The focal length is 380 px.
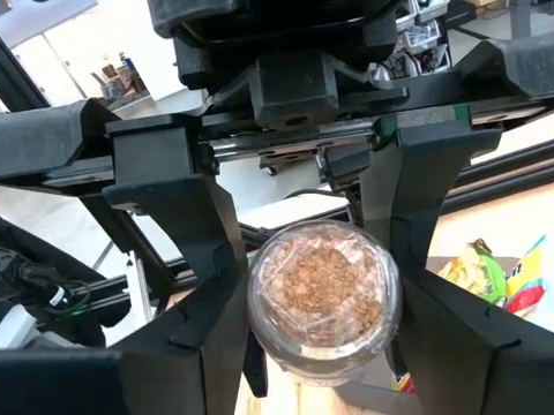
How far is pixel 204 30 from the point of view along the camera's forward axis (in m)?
0.084

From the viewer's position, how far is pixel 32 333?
86.5 centimetres

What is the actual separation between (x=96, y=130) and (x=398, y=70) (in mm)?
2180

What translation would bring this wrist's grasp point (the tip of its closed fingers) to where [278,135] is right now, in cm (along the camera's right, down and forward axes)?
(-1.1, -4.3, 1.5)

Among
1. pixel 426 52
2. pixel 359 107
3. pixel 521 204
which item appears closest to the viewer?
pixel 359 107

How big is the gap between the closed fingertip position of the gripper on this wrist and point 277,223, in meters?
0.561

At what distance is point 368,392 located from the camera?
353 millimetres

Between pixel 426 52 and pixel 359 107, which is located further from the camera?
pixel 426 52

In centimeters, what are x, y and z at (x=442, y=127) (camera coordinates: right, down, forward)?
(4.7, -2.3, 10.6)

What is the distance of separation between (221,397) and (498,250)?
1.551ft

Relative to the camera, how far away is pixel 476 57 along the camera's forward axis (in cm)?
11.0

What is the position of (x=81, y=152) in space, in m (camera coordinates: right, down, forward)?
(-0.057, -0.016, 0.109)

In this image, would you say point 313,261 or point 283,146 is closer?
point 313,261

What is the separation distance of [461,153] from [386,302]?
0.160ft

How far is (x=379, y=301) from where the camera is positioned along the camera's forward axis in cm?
9.4

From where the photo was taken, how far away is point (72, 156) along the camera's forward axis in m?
0.105

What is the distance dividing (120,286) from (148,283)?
0.395ft

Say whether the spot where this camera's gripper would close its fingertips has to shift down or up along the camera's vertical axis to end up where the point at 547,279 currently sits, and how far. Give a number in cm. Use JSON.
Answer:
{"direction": "down", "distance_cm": 3.1}

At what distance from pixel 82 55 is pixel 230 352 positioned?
214.10 inches

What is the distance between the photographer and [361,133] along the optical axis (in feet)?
0.398

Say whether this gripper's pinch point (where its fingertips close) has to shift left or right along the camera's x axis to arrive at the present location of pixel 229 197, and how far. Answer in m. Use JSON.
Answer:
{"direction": "left", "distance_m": 0.028}

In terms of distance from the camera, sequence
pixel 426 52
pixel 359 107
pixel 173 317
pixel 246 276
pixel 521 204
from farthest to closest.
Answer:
pixel 426 52, pixel 521 204, pixel 359 107, pixel 246 276, pixel 173 317

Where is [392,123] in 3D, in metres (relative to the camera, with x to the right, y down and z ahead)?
(0.034, -0.025, 0.110)

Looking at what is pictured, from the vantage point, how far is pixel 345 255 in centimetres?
9.9

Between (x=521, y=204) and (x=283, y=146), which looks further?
(x=521, y=204)

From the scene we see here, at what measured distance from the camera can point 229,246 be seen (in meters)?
0.123

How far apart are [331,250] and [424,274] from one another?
0.078ft
